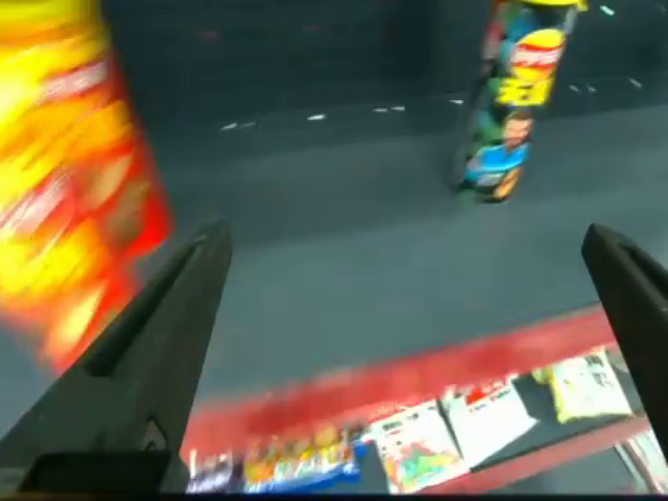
Input: How much farther than the spot at [422, 316] is the spot at [145, 102] from the camera?
a: 24 centimetres b: 14 centimetres
Output: b
Input: How far does the spot at [603, 375] sit from the spot at [606, 380]?
Output: 1 centimetre
Input: Tell me the distance between the spot at [16, 27] and the spot at [661, 45].
a: 29 centimetres b: 70 centimetres c: 45 centimetres
Output: b
Input: The spot at [361, 387] is how far from the camera?
a: 33 centimetres b: 246 centimetres c: 126 centimetres d: 65 centimetres
Output: a
